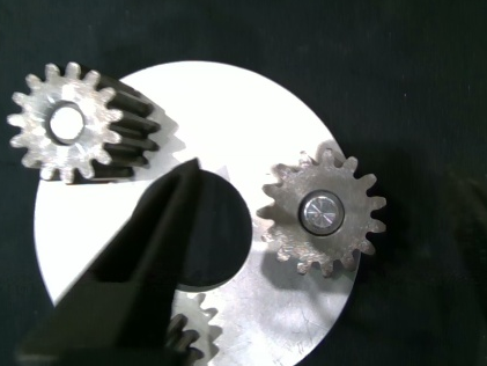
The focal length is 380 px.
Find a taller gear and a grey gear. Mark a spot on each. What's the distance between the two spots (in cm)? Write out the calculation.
Taller gear: at (66, 123), depth ≈ 13.0 cm
Grey gear: at (318, 213), depth ≈ 12.8 cm
Offset across the image ≈ 9.3 cm
Depth offset = 13.0 - 12.8 = 0.2 cm
Straight-line distance = √(offset across the image² + depth offset²) = √(9.3² + 0.2²) = 9.3 cm
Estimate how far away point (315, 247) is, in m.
0.128
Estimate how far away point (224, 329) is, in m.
0.156
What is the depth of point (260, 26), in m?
0.159
